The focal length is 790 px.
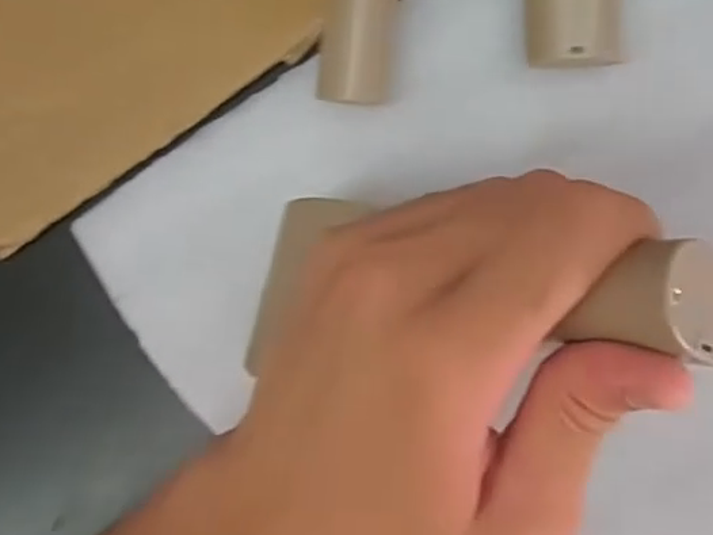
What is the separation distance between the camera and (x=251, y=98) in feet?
0.997

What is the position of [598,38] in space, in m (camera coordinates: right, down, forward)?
(0.083, -0.079, 0.253)

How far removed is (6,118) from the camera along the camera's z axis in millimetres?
327

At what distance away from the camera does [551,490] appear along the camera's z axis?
0.176 metres

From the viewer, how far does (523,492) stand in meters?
0.176

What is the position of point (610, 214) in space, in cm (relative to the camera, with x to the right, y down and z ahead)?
(5.4, -1.2, 16.1)

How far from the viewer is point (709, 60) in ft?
0.865

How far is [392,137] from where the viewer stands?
28.9 centimetres

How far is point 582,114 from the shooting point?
0.908 ft

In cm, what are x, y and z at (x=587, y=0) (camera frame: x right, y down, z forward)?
(7.9, -9.1, 25.2)

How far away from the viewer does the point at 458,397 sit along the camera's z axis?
0.157 m

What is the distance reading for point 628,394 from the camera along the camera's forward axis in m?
0.161
